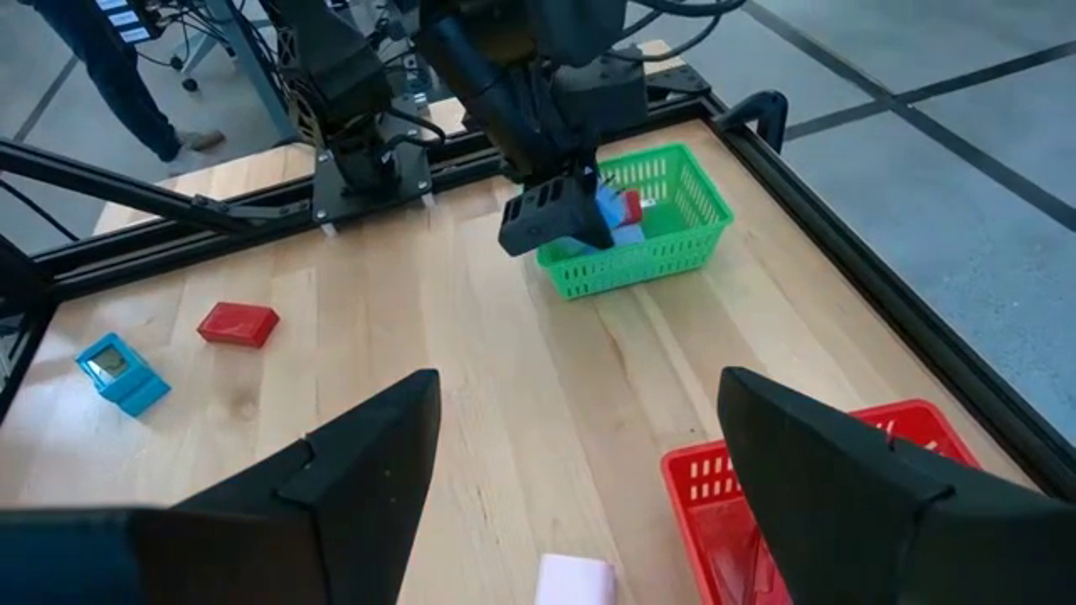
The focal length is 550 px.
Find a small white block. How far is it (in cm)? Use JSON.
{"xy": [577, 580], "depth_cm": 29.4}
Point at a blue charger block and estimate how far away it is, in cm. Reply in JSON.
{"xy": [128, 384], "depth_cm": 44.3}
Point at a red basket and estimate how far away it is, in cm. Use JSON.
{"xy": [733, 568], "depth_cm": 30.6}
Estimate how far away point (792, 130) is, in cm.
190.5
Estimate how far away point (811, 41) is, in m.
2.27
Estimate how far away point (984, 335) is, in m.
1.28
